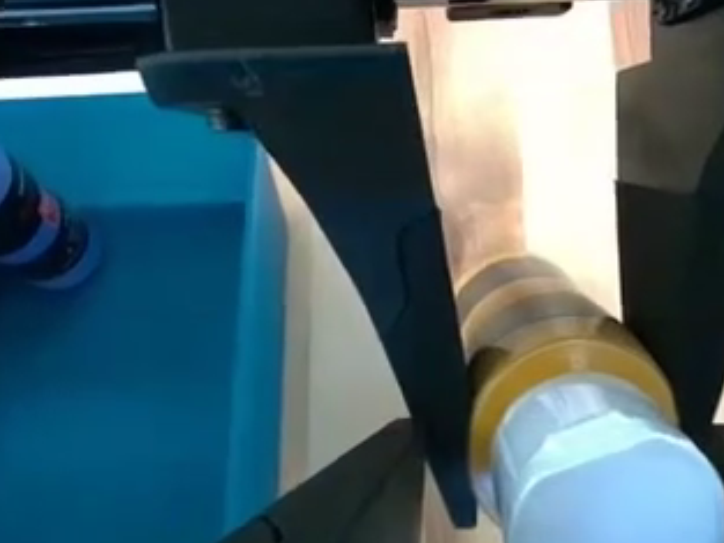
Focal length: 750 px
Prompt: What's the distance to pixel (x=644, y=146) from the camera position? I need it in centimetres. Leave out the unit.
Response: 11.8

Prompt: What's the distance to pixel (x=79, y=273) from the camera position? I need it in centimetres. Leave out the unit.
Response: 32.0

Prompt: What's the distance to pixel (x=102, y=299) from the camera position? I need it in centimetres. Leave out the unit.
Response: 32.4

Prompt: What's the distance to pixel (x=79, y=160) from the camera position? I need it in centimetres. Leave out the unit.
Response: 30.6

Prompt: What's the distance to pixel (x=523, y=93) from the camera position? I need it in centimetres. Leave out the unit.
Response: 32.6

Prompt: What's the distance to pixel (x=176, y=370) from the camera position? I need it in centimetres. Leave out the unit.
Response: 30.9

